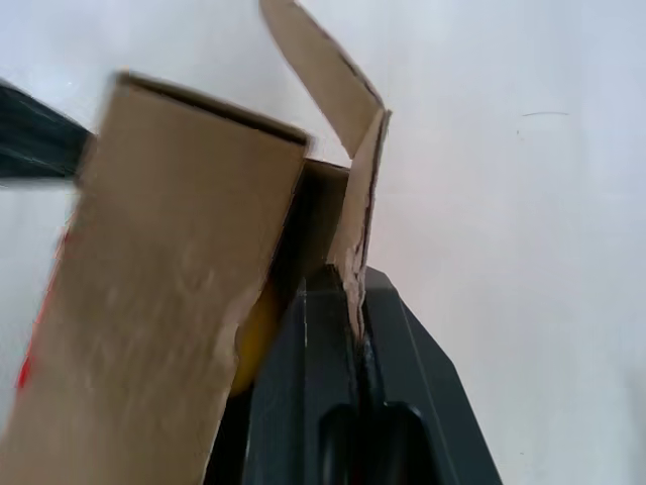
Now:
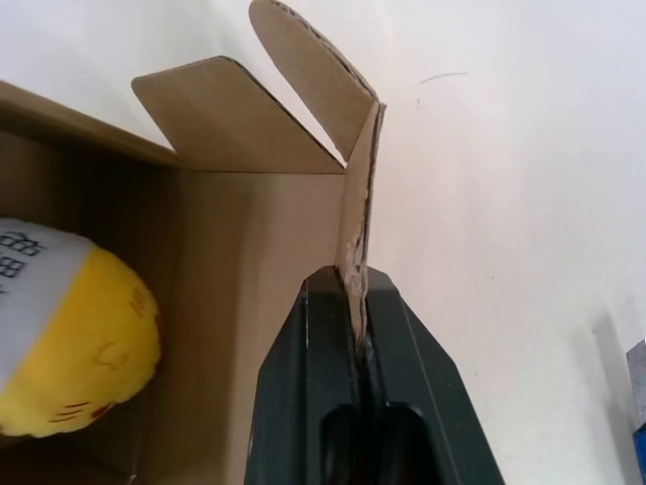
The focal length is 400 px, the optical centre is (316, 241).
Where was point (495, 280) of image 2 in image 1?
[566, 312]
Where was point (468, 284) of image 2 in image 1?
[540, 310]
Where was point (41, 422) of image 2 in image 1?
hidden
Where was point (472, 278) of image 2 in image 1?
[545, 306]
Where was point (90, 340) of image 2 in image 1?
hidden
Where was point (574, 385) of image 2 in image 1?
[626, 425]
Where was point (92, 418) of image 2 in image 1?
hidden
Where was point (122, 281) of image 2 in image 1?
hidden
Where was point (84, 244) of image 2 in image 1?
hidden
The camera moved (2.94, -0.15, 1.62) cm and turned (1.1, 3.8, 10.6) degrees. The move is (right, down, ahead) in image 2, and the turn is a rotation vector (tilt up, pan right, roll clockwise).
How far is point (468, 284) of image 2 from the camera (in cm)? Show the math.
Match in image 1: (540, 310)
Lens distortion: small
Corrected for the turn = (540, 310) rotated by (-1.1, -3.8, -10.6) degrees = (516, 277)
Parallax in x = 516 - 468 = 48 px
Pixels from centre = 516 - 316 = 200 px
Depth = (focal length * move right - pixels from centre * move ahead) / parallax = (400 * 2.94 - 200 * 1.62) / 48 = (1176 - 324) / 48 = 852 / 48 = 17.8 cm
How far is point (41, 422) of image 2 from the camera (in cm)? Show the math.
Match in image 1: hidden, so can't triangulate
Depth ~ 11.6 cm
